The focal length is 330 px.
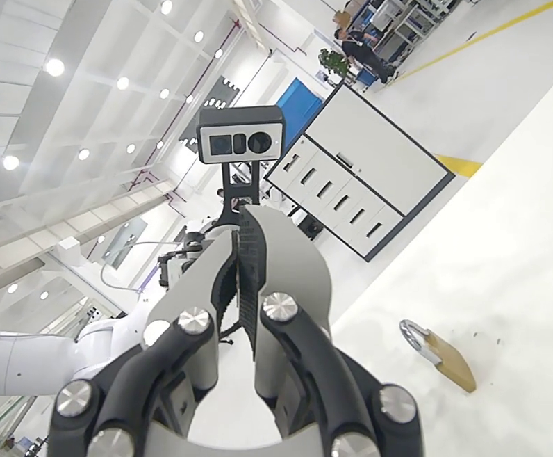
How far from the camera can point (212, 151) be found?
252 mm

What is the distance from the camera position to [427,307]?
14.85 inches

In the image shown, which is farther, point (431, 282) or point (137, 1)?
point (137, 1)

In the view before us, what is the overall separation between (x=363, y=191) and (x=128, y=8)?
394.8 cm

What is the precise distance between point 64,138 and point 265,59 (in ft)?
13.014

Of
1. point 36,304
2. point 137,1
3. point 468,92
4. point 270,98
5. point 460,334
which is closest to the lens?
point 460,334

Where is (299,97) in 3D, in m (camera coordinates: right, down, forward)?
(0.175, -0.939, 2.433)

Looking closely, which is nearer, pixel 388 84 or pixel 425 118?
pixel 425 118

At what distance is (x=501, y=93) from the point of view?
2344mm

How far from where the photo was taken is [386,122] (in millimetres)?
2221

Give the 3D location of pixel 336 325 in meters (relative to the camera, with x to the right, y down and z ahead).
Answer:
(0.093, 0.148, 0.528)

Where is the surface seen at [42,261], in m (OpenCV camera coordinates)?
(-3.813, 0.551, 4.857)

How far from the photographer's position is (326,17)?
518.9 centimetres

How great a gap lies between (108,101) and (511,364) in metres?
5.530

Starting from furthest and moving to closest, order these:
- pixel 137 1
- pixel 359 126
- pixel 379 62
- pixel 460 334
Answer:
pixel 379 62 > pixel 137 1 > pixel 359 126 > pixel 460 334

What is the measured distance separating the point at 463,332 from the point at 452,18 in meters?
6.126

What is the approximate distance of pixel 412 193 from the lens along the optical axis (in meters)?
2.336

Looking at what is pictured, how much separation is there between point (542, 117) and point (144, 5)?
5.212 m

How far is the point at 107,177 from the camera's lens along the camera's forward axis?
5.835m

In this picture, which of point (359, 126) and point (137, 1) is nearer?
point (359, 126)

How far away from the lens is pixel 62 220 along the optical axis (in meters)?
5.341

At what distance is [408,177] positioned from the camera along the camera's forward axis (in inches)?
90.84

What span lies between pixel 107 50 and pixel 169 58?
1.466m
